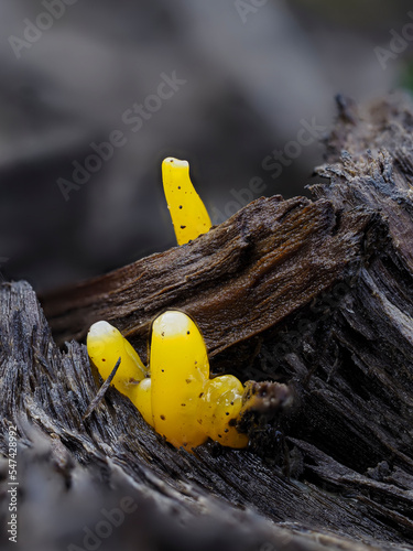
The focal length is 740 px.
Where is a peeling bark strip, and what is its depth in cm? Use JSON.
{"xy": [224, 276], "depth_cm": 5.6}
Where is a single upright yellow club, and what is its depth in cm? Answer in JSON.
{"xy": [183, 202], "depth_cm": 6.2}
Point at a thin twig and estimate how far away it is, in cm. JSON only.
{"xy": [101, 391], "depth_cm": 5.3}
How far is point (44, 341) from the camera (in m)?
0.059
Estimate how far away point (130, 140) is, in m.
0.086
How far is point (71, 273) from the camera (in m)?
0.078
